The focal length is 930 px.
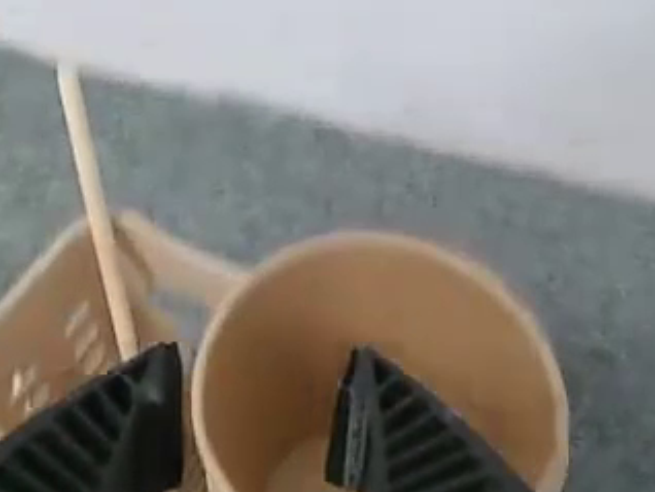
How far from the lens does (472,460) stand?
0.108 meters

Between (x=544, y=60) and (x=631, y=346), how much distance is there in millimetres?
135

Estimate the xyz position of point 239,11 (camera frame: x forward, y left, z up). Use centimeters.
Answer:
(46.9, 4.4, 11.9)

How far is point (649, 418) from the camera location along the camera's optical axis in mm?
401

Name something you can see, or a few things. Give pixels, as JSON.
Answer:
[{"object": "beige slotted basket", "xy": [23, 367]}]

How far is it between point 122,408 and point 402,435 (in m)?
0.035

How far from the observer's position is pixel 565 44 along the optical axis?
436mm

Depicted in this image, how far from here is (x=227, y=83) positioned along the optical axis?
0.503 meters

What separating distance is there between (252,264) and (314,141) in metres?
0.079

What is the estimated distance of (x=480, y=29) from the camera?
443 millimetres

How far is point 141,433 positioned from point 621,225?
38.6 centimetres

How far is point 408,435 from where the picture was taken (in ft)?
0.365

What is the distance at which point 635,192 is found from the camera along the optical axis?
490mm

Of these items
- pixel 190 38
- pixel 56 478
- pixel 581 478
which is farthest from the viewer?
pixel 190 38

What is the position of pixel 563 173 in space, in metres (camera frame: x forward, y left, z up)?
(0.499, -0.121, 0.038)

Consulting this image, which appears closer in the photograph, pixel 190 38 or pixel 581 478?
pixel 581 478

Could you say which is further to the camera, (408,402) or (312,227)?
(312,227)

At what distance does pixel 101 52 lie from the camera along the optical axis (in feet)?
1.703
